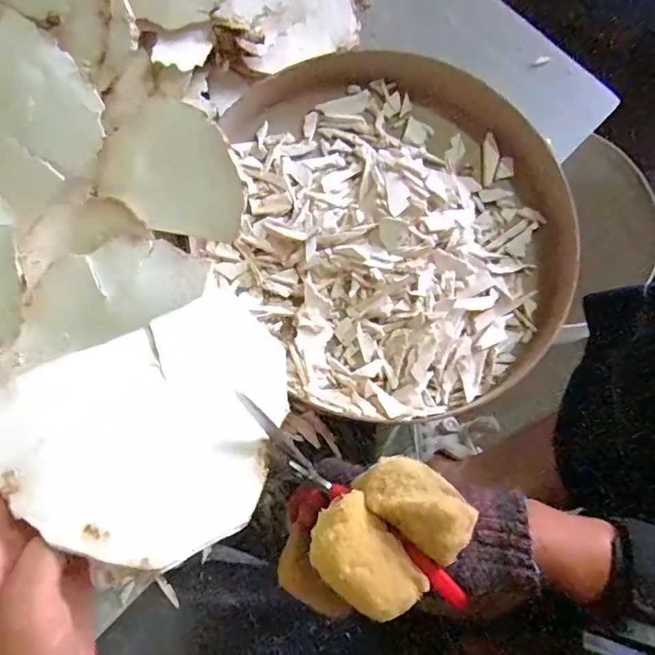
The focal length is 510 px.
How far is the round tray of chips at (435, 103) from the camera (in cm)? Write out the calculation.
Edges: (292, 65), (522, 380)
Real size ≈ 32.1 cm
Size in the image = √((522 − 292)² + (380 − 65)²) = 390 px
Depth = focal length × real size / size in the image = 510 × 32.1 / 390 = 42.0 cm
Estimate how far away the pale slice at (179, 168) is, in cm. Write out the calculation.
Edges: (170, 97), (170, 233)
Real size ≈ 10.0 cm
Size in the image = 233 − 97 = 136 px
Depth = focal length × real size / size in the image = 510 × 10.0 / 136 = 37.5 cm
